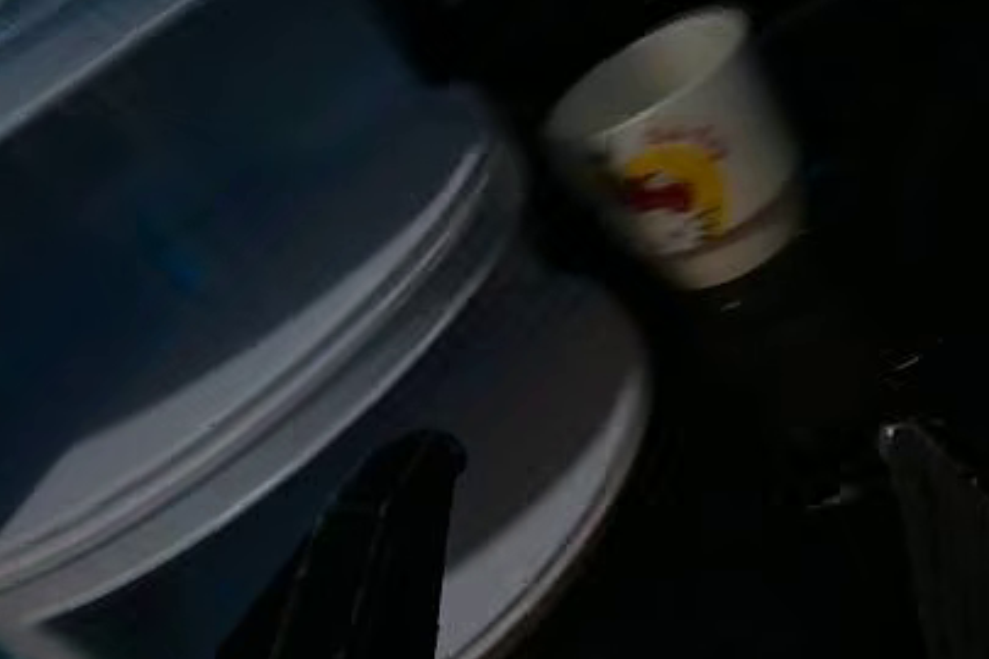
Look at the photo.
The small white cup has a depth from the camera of 367 mm.
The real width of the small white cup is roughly 79 mm.
